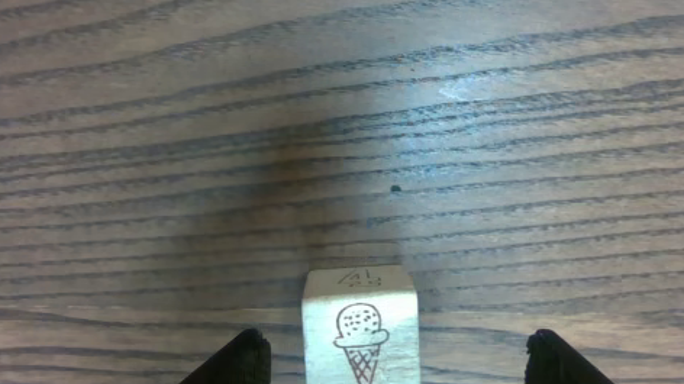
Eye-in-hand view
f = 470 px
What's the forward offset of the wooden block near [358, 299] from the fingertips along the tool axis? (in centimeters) 2.6
